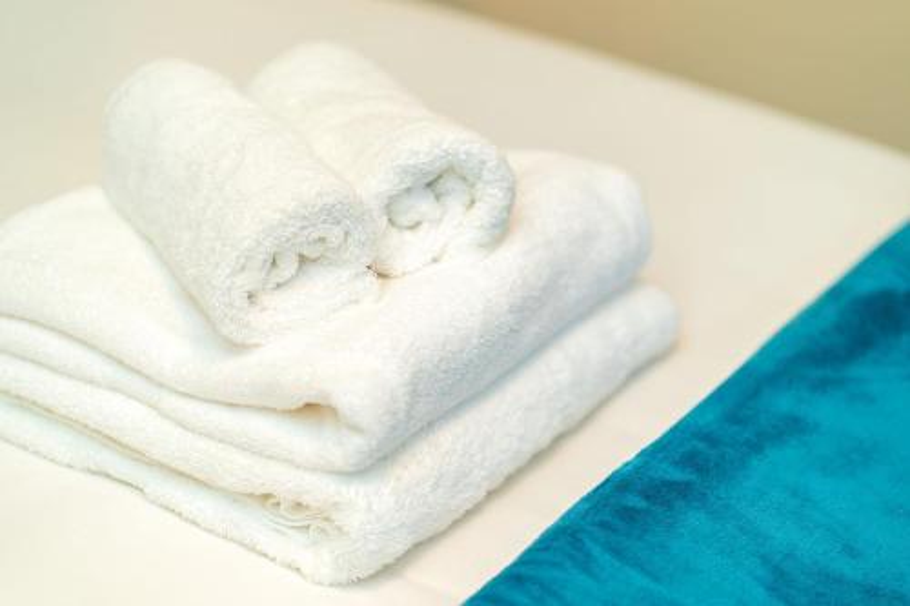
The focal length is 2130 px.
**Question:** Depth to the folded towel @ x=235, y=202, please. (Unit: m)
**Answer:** 1.017 metres

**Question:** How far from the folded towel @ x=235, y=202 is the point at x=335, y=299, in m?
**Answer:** 0.068 metres

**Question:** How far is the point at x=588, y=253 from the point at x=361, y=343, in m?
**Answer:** 0.190 metres

